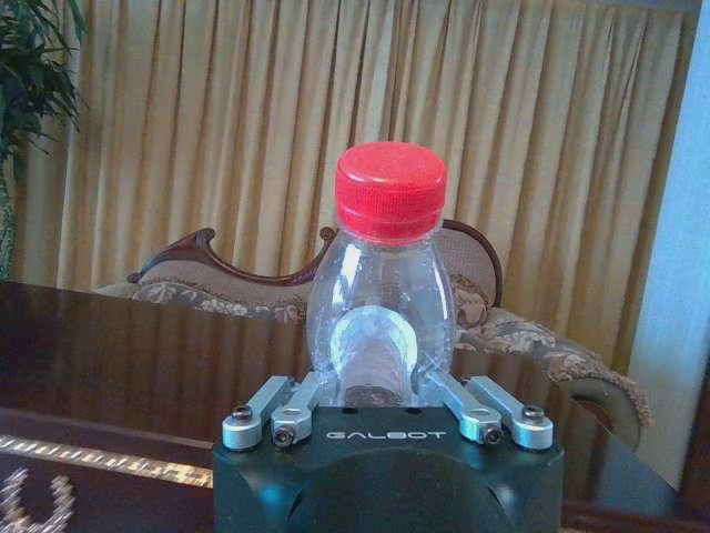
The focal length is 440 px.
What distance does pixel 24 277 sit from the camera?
2.549 meters

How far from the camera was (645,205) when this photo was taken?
238.4 cm

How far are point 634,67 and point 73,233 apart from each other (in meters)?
3.321

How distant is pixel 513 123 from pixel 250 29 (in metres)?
1.568

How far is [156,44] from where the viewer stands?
2.448 metres

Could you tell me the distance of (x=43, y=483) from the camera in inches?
15.82

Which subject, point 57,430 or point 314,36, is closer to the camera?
point 57,430

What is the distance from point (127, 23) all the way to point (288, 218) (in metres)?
1.434

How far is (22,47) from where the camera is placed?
1847mm

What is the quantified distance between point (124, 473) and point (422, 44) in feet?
8.289

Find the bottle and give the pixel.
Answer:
(383, 300)

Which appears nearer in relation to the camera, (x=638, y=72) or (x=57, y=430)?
(x=57, y=430)

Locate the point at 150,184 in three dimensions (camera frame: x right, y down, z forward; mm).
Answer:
(-1177, -500, 2542)

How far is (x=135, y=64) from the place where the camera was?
8.080 feet

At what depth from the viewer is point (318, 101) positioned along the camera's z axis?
2432 mm

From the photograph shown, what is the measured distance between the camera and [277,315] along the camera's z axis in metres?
1.759

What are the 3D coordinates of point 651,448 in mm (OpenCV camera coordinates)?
(1285, 760, 1834)
